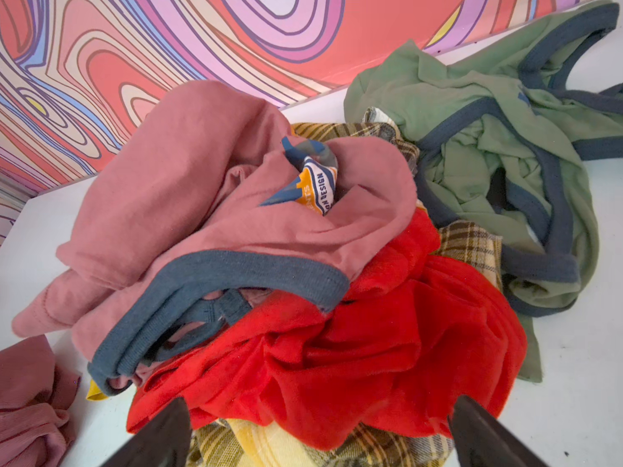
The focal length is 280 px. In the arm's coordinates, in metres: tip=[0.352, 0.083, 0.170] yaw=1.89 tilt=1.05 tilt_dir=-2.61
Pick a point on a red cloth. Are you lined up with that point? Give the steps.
Red cloth: pixel (1, 437)
Where the gripper would land if lowered vertically: (357, 418)
Offset right in the image ≈ -0.381 m
Offset up in the image ≈ -0.009 m
Image right, in the arm's axes = (cos(yaw), sin(yaw)) = (cos(1.89), sin(1.89)) = (-0.314, 0.949)
Image up, in the arm's axes = (-sin(yaw), cos(yaw)) = (-0.949, -0.314)
Move = offset right × image right + offset up × image up = -0.381 × (-0.314, 0.949) + (-0.009) × (-0.949, -0.314) = (0.128, -0.359) m
Target = tip + move = (0.352, 0.083) + (0.128, -0.359) = (0.480, -0.276) m
Distance to move = √(0.128² + (-0.359)²) = 0.381 m
Lined up (within 0.02 m)? 0.381 ≥ 0.02, so no
